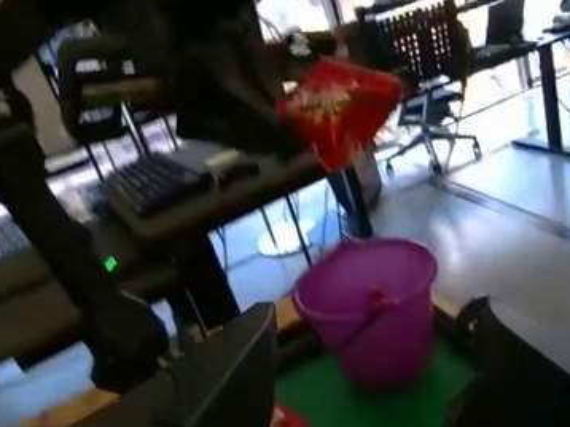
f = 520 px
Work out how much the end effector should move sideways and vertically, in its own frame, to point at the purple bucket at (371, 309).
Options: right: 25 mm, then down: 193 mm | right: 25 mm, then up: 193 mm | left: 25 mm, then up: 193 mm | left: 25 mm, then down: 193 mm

right: 25 mm, then down: 193 mm

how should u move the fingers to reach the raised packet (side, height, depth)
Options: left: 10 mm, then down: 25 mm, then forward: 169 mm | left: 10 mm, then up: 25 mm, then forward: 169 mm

left: 10 mm, then up: 25 mm, then forward: 169 mm

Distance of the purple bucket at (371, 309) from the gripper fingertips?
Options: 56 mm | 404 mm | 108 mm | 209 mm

404 mm

